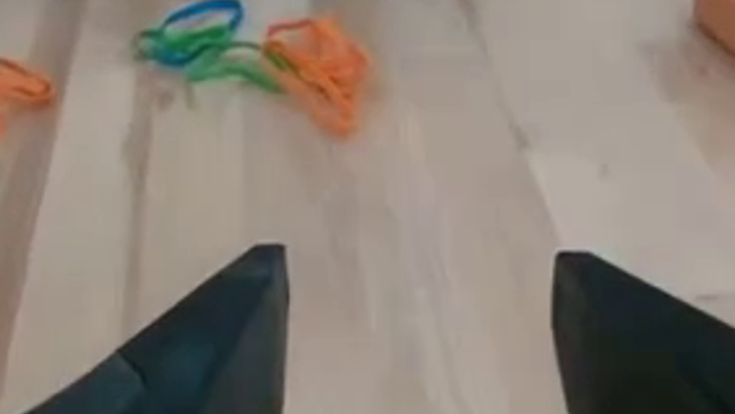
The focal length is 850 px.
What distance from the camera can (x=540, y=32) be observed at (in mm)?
513

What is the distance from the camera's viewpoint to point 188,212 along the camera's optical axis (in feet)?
1.26

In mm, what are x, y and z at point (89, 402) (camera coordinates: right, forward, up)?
(-21, 65, -15)

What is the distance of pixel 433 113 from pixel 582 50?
4.55 inches

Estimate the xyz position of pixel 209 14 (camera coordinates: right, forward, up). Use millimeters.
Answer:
(-97, 506, 119)

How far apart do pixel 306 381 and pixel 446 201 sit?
11.8 cm

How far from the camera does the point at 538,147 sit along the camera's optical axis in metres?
0.43

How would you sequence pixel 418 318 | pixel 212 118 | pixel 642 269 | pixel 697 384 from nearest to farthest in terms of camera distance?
pixel 697 384 < pixel 418 318 < pixel 642 269 < pixel 212 118

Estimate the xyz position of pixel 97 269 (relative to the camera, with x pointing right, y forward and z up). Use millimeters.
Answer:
(-114, 357, -26)

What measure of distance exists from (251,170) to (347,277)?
8.1 cm

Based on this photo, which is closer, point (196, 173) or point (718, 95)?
point (196, 173)

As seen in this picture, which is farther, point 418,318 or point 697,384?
point 418,318

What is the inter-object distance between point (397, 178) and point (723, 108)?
19.6 cm

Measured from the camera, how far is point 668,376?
77mm

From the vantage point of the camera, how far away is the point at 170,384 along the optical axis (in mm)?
68

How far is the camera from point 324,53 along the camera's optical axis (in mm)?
465

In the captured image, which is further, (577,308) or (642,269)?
(642,269)

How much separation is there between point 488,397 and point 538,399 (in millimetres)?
19

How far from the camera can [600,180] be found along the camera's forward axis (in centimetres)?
41.5

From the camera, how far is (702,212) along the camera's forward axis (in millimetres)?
404

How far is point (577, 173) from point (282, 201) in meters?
0.15

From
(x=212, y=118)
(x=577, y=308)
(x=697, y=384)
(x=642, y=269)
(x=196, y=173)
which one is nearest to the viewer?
(x=697, y=384)

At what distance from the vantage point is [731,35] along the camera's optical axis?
49.3cm
